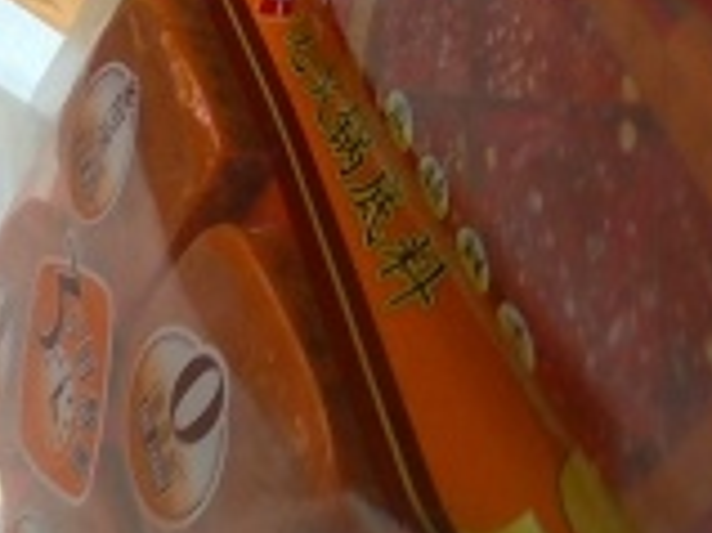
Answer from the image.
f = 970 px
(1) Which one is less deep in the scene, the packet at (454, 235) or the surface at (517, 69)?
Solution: The surface at (517, 69)
